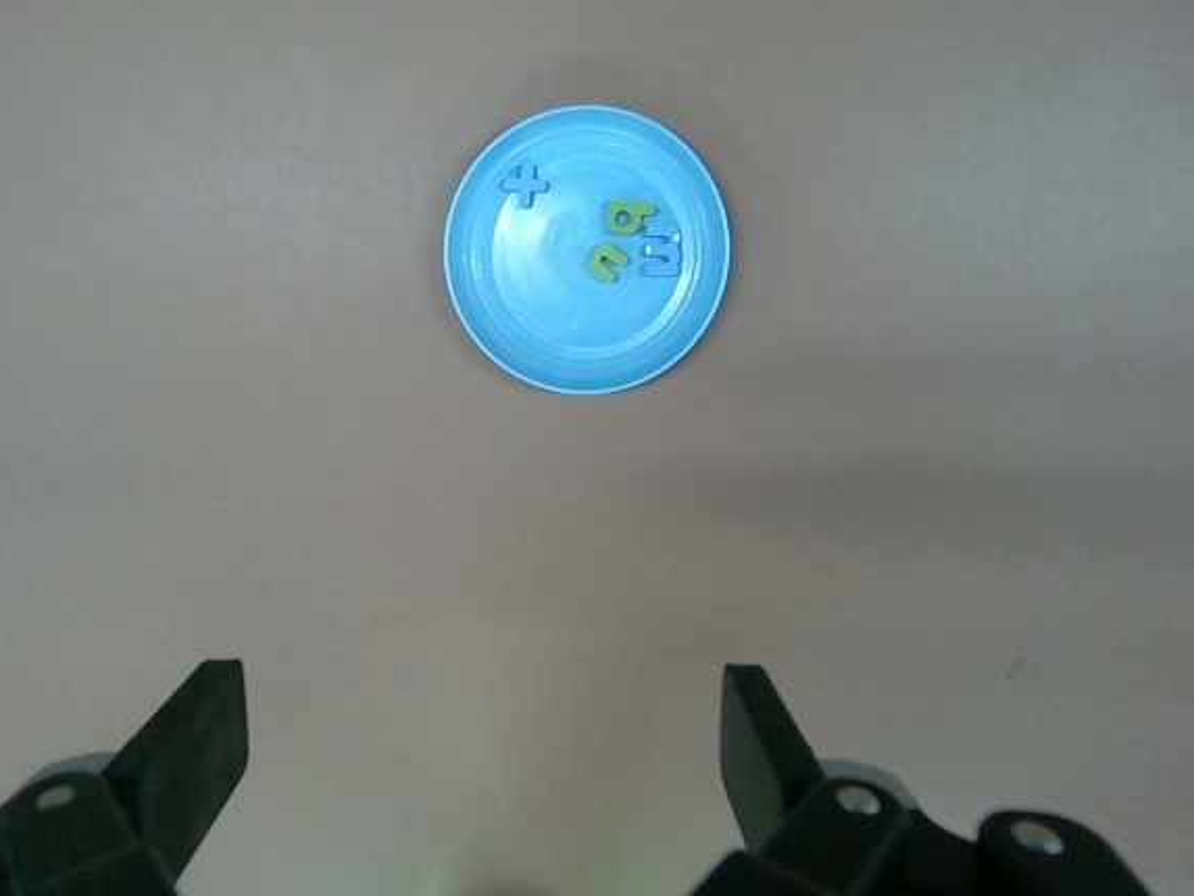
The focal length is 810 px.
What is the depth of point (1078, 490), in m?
0.594
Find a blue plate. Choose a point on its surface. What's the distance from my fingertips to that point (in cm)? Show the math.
Where the fingertips would meet: pixel (483, 710), depth ≈ 16.4 cm
Blue plate: pixel (590, 234), depth ≈ 58.0 cm
Ahead = object depth − fingertip depth = 58.0 − 16.4 = 41.6 cm
Right of the fingertips ≈ 5.1 cm
Down from the fingertips ≈ -18.4 cm
Distance = √(ahead² + right² + down²) = √(41.6² + 5.1² + (-18.4)²) = 45.8 cm
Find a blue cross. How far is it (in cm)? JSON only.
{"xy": [530, 186], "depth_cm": 57.4}
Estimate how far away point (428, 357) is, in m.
0.610
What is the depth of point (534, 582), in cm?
63.5
